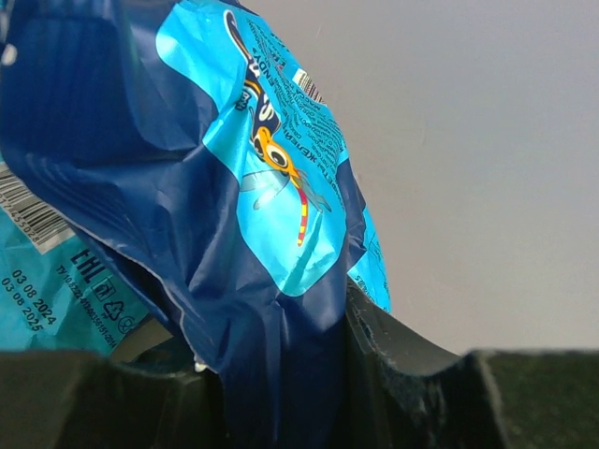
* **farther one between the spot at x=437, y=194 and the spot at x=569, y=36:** The spot at x=437, y=194.
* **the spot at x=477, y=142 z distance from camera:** 291 mm.
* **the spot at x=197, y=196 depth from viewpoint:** 88 mm.
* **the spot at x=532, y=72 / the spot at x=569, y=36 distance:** 26 mm.
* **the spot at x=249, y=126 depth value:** 97 mm.
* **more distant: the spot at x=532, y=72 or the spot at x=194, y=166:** The spot at x=532, y=72.
